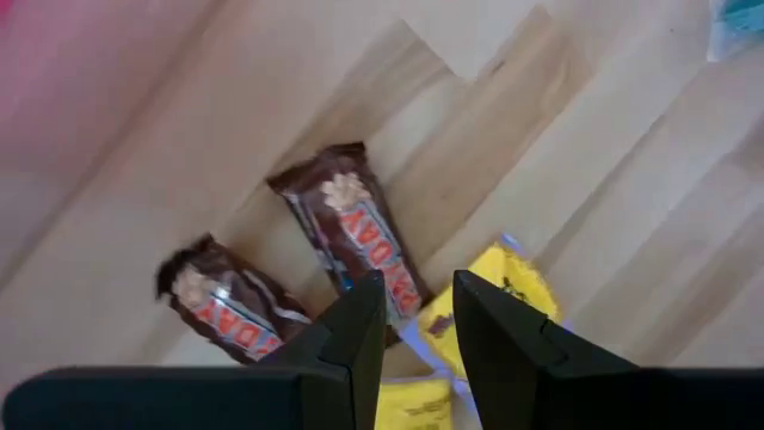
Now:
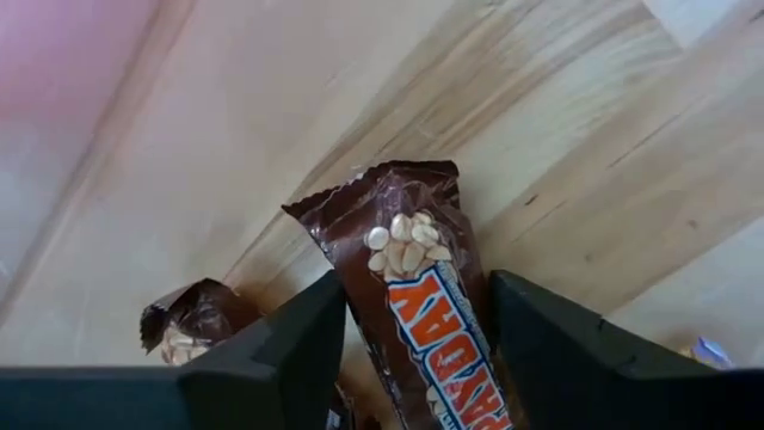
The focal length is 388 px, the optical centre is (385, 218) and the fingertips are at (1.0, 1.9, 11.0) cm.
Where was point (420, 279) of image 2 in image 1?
[356, 209]
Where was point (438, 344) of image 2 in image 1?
[372, 244]
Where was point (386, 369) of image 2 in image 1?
[337, 263]
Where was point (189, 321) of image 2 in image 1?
[200, 263]
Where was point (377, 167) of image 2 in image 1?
[323, 149]
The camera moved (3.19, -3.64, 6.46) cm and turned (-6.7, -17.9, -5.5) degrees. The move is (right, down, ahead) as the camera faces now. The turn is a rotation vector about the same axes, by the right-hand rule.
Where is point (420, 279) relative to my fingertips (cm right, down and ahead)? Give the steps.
In image 1: (356, 209)
Lens distortion: small
Corrected for the turn = (356, 209) rotated by (6.7, 17.9, 5.5) degrees = (483, 165)
Shift in y = 165 − 279 = -114 px
Pixels from centre = 165 − 218 = -53 px
Depth = (focal length × move down − pixels from centre × move ahead) / shift = (388 × (-3.64) − (-53) × 6.46) / (-114) = (-1412.32 − (-342.38)) / (-114) = -1069.94 / (-114) = 9.4 cm
Right of the camera = (x − centre x) × depth / focal length = (420 − 385) × 9.4 / 388 = 0.8 cm
Down from the camera = (y − centre y) × depth / focal length = (279 − 218) × 9.4 / 388 = 1.5 cm
From the fingertips = (right, down, depth) − fingertips = (0.8, 1.5, 9.4) − (1.0, 1.9, 11.0) = (-0.2, -0.4, -1.6) cm
Between the fingers? yes
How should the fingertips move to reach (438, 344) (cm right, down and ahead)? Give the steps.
In image 1: (372, 244)
Lens distortion: small
Corrected for the turn = (372, 244) rotated by (6.7, 17.9, 5.5) degrees = (496, 203)
Shift in y = 203 − 344 = -141 px
Pixels from centre = 203 − 218 = -15 px
Depth = (focal length × move down − pixels from centre × move ahead) / shift = (388 × (-3.64) − (-15) × 6.46) / (-141) = (-1412.32 − (-96.9)) / (-141) = -1315.42 / (-141) = 9.3 cm
Right of the camera = (x − centre x) × depth / focal length = (438 − 385) × 9.3 / 388 = 1.3 cm
Down from the camera = (y − centre y) × depth / focal length = (344 − 218) × 9.3 / 388 = 3.0 cm
From the fingertips = (right, down, depth) − fingertips = (1.3, 3.0, 9.3) − (1.0, 1.9, 11.0) = (0.3, 1.1, -1.7) cm
Between the fingers? yes
